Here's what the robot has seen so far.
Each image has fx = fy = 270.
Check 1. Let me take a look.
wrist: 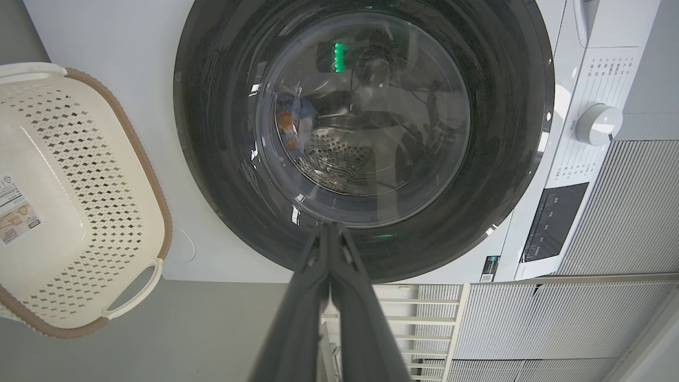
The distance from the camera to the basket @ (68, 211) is 0.395 m.
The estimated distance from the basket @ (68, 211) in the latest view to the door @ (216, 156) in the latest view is 0.270 m.
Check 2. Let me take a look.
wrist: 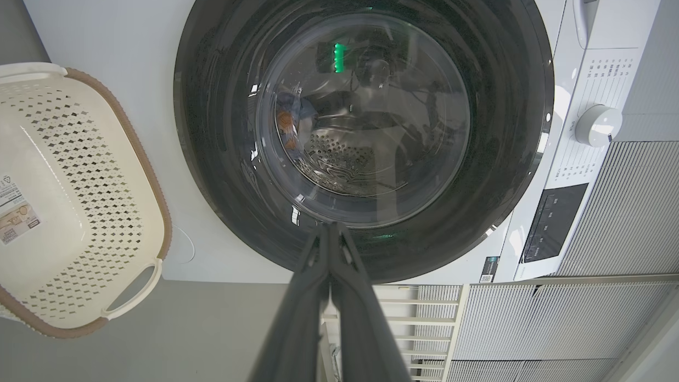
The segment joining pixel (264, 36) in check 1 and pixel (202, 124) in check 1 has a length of 0.135 m.
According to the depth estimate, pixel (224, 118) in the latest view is 0.336 m from the camera.
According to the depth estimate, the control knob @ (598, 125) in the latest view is 0.333 m from the camera.
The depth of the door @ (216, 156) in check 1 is 0.356 m.
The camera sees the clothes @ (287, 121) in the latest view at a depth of 0.384 m.
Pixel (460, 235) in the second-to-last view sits 0.378 m from the camera.
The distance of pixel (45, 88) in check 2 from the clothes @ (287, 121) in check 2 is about 0.288 m.
